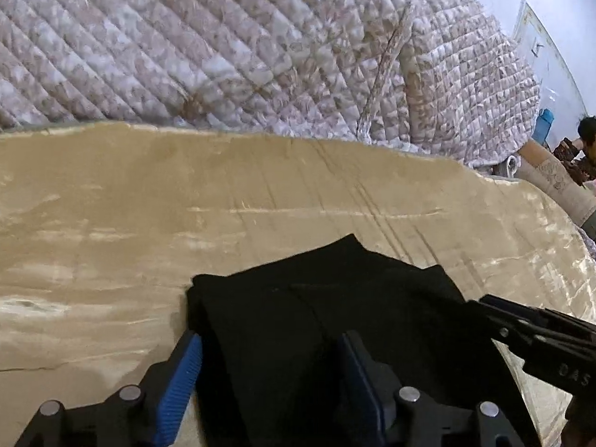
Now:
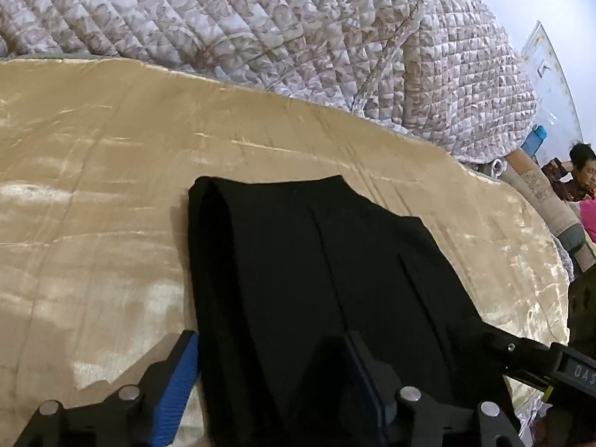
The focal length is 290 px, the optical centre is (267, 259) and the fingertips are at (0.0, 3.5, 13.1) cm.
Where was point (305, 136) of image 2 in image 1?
[311, 184]
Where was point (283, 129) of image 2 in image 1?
[286, 180]
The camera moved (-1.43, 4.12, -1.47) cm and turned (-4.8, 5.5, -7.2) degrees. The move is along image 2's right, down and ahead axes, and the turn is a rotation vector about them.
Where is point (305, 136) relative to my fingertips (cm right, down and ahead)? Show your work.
In image 1: (311, 184)
Lens distortion: too large to triangulate
Depth by eye ≈ 29.9 cm
Right of the camera ≈ 4.3 cm
Down from the camera ≈ -13.6 cm
From the fingertips = (right, down, depth) - fingertips = (4.3, -13.6, 29.9) - (0.0, 3.5, 13.1) = (4.3, -17.1, 16.8) cm
Would closing now pinch that exact spot? no
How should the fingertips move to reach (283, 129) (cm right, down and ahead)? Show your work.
In image 1: (286, 180)
Lens distortion: too large to triangulate
Depth by eye ≈ 29.2 cm
Right of the camera ≈ 1.8 cm
Down from the camera ≈ -14.1 cm
From the fingertips = (right, down, depth) - fingertips = (1.8, -14.1, 29.2) - (0.0, 3.5, 13.1) = (1.8, -17.6, 16.1) cm
Would closing now pinch that exact spot? no
